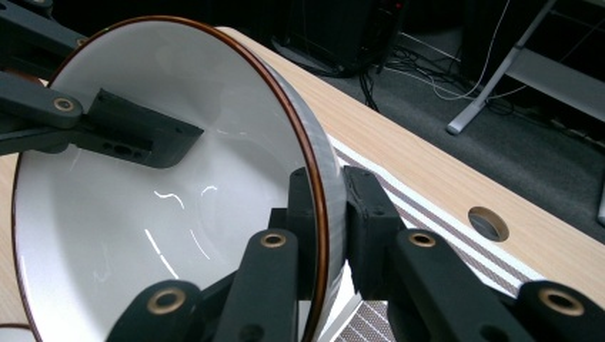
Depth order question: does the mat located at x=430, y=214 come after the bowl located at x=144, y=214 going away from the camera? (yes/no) Yes.
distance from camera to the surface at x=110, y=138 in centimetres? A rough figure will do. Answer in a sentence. As far as I can tell, the surface at x=110, y=138 is 9 centimetres from the camera.
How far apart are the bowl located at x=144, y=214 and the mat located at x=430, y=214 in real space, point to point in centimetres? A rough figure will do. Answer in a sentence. The actual distance between the bowl located at x=144, y=214 and the mat located at x=430, y=214 is close to 31 centimetres.
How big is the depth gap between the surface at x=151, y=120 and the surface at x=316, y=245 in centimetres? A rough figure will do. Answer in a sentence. The camera's distance to the surface at x=151, y=120 is greater than its distance to the surface at x=316, y=245 by 2 centimetres.
